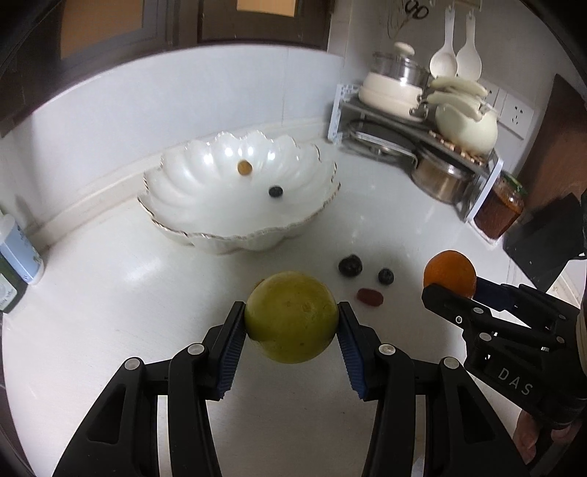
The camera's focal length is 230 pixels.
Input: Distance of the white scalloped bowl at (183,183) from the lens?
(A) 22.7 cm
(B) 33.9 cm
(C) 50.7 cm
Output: (B) 33.9 cm
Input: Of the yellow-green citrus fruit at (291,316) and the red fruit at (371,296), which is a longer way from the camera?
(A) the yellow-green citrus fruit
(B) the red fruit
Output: (B) the red fruit
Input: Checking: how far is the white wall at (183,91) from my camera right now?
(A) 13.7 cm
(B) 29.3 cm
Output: (B) 29.3 cm
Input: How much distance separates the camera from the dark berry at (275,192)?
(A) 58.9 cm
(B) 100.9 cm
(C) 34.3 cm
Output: (C) 34.3 cm
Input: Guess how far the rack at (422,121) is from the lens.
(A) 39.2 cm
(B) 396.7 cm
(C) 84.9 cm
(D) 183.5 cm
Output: (A) 39.2 cm
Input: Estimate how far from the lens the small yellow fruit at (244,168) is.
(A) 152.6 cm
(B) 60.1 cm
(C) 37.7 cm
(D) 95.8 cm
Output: (C) 37.7 cm
